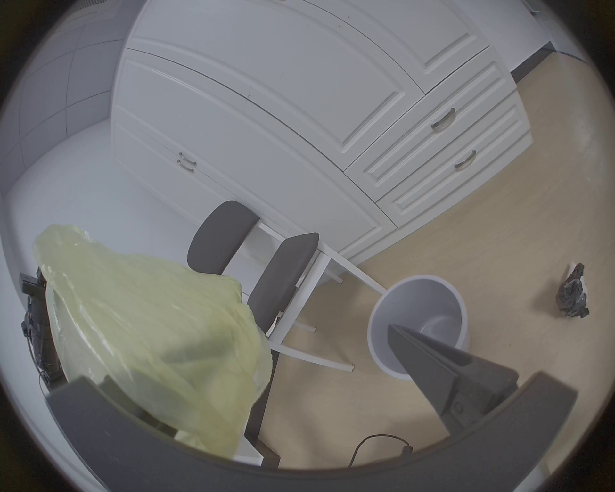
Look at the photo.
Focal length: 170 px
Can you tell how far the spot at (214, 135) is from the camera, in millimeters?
542 mm from the camera.
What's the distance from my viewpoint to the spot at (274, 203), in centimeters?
Roughly 73.9 cm from the viewpoint.
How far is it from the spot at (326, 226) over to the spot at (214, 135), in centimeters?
roughly 63.8 cm
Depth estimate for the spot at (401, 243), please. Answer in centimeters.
Depth: 74.7 cm.
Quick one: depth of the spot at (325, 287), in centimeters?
The spot at (325, 287) sits about 108.8 cm away.
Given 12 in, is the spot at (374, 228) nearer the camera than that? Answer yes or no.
no
